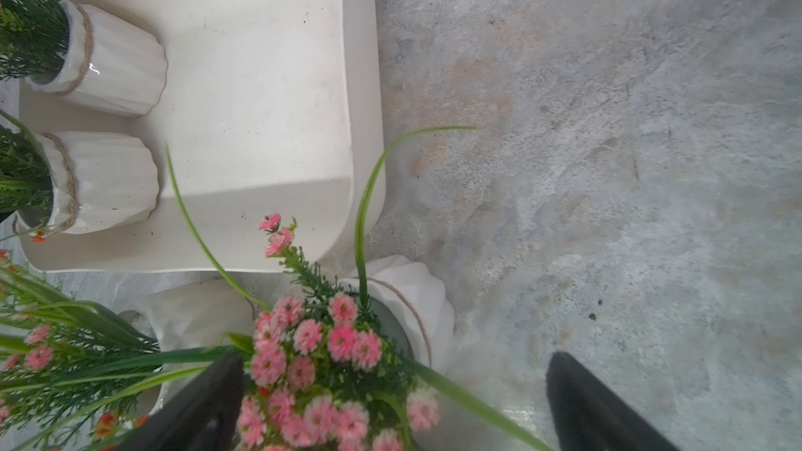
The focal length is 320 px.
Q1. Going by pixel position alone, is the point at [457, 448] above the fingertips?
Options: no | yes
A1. no

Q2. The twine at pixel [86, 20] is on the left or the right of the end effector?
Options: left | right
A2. left

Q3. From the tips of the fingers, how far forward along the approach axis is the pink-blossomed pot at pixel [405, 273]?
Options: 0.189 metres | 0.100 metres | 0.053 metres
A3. 0.100 metres

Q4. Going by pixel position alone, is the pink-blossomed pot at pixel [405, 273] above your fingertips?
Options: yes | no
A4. yes

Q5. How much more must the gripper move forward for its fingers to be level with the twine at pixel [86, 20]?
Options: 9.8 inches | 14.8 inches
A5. 9.8 inches

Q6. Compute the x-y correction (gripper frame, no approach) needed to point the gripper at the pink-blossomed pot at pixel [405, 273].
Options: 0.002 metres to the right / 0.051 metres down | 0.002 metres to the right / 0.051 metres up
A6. 0.002 metres to the right / 0.051 metres down

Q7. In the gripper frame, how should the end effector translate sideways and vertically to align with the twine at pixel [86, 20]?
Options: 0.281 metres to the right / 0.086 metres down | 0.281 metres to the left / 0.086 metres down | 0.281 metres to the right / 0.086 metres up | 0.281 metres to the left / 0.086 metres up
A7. 0.281 metres to the left / 0.086 metres up

